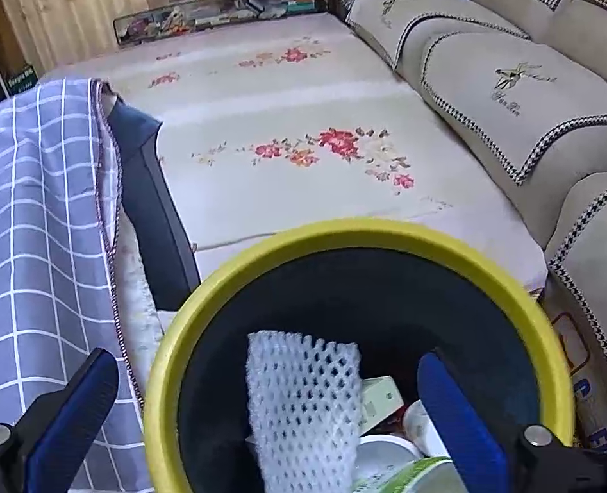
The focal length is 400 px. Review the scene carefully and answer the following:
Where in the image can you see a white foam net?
(303,423)

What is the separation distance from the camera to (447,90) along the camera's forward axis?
3.419 feet

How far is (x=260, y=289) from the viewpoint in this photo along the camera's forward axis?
0.819ft

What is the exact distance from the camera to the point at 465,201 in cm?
94.1

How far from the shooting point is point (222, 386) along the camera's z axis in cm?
24.0

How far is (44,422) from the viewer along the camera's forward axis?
0.07 metres

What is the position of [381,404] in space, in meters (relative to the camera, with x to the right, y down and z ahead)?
(0.065, 0.126, 0.296)

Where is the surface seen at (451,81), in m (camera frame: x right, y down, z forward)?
(0.438, -0.475, 1.018)

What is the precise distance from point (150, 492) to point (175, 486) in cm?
2.2

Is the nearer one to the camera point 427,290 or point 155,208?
point 427,290

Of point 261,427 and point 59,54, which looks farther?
point 59,54

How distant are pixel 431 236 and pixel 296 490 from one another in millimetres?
188

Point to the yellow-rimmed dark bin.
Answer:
(194,314)

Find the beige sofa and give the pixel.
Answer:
(527, 84)

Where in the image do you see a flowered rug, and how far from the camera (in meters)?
[303, 129], 1.179 meters

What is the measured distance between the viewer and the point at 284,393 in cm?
24.6

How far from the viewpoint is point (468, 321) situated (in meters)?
0.25

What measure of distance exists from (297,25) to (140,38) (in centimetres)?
95.0

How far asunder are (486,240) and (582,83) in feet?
1.84

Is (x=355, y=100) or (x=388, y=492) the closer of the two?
(x=388, y=492)

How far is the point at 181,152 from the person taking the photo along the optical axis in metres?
1.13
